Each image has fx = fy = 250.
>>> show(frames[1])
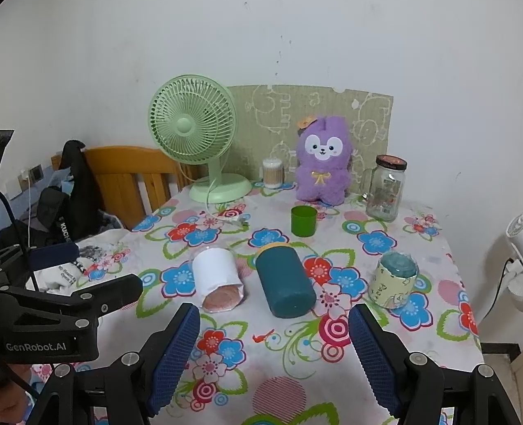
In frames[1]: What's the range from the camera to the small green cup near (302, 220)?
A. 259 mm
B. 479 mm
B
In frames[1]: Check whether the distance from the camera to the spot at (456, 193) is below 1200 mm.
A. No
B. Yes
B
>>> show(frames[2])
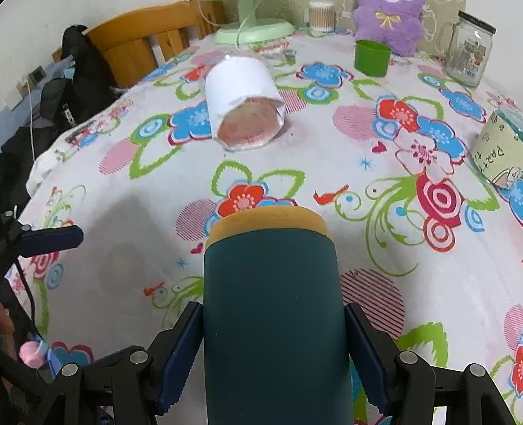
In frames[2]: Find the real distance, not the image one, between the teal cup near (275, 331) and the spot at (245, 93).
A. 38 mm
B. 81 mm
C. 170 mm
C
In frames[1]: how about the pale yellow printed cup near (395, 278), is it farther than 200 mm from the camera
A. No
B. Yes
B
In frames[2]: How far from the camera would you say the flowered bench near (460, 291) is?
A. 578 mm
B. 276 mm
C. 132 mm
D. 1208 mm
C
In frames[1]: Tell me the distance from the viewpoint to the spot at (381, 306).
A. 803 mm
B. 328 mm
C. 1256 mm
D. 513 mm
B
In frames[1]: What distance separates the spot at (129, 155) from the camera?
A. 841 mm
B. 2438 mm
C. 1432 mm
A
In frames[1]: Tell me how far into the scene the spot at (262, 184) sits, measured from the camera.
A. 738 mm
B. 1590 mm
A
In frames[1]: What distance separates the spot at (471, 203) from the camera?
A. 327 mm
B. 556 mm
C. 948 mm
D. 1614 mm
B
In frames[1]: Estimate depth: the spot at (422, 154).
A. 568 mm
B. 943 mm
A
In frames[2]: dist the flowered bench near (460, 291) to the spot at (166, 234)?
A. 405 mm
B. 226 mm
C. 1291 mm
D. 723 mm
B
